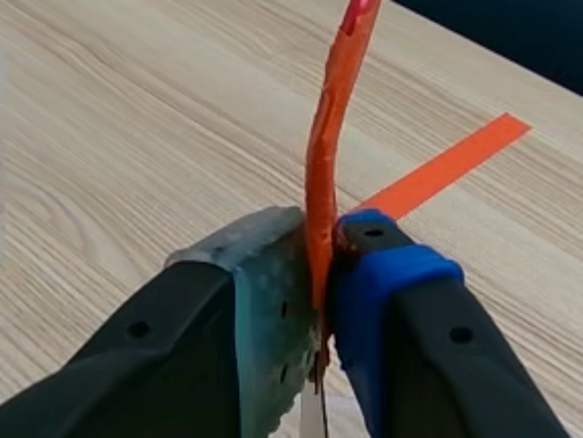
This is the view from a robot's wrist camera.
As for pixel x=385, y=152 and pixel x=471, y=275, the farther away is pixel x=385, y=152.
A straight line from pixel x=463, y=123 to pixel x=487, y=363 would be 40.0 centimetres long.
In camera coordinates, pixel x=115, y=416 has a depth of 7.8 centimetres.
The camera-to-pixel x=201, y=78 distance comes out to 47.2 centimetres.
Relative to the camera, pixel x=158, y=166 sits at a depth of 40.5 centimetres.
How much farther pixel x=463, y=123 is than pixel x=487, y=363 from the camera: 38.5 centimetres.
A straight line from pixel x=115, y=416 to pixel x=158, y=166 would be 33.3 centimetres long.
